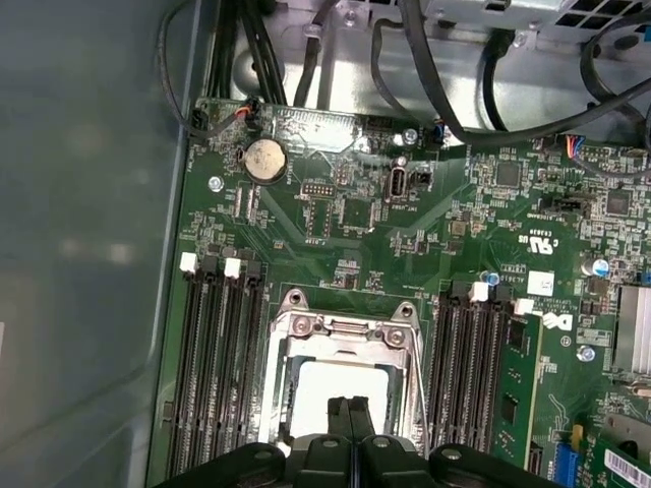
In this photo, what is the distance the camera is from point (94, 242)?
135 millimetres

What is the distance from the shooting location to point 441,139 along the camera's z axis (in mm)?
189

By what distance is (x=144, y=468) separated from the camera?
7.81 inches

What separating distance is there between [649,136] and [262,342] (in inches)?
8.57

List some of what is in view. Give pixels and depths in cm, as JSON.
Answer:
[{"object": "green motherboard", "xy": [406, 233], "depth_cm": 20.4}, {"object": "cpu", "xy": [342, 386], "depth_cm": 19.2}]

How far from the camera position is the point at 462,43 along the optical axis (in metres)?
0.22

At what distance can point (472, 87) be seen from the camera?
220 millimetres

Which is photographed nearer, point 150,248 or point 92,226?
point 92,226

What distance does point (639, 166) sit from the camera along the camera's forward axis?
0.21 m

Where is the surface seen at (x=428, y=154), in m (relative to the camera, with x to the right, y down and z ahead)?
(0.053, -0.049, 0.205)

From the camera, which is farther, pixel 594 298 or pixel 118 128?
pixel 594 298

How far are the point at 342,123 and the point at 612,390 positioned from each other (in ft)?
0.63

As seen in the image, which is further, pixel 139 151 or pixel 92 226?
pixel 139 151

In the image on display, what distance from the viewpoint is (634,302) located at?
0.636 feet

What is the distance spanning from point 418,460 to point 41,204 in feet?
0.40

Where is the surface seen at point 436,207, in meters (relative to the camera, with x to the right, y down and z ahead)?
(0.057, -0.021, 0.204)

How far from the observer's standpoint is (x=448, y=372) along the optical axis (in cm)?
19.9

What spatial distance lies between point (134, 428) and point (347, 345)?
10.7 cm
